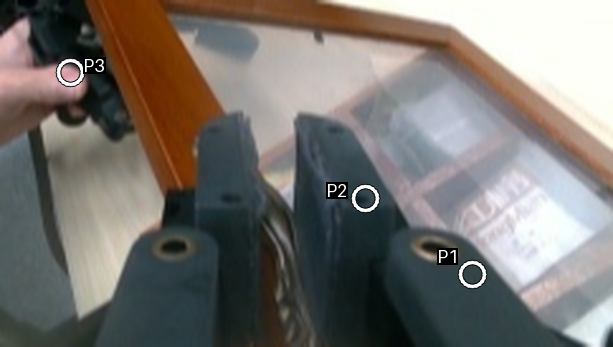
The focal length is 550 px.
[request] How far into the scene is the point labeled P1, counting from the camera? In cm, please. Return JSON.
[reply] {"estimate_cm": 7.2}
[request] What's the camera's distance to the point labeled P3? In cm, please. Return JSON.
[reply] {"estimate_cm": 28.8}
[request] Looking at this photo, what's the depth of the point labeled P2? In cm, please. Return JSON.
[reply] {"estimate_cm": 8.4}
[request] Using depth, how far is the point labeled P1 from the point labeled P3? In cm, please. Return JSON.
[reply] {"estimate_cm": 27.2}
